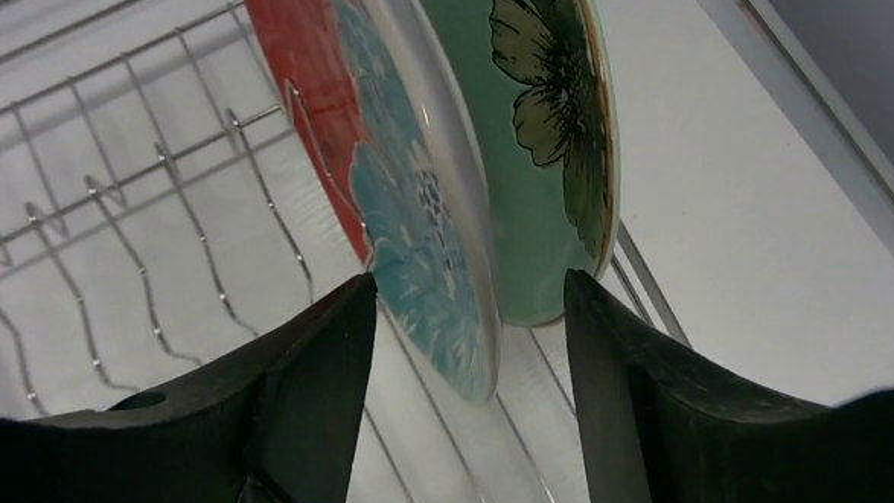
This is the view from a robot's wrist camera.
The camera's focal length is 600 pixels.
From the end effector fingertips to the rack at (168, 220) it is 24.0cm.
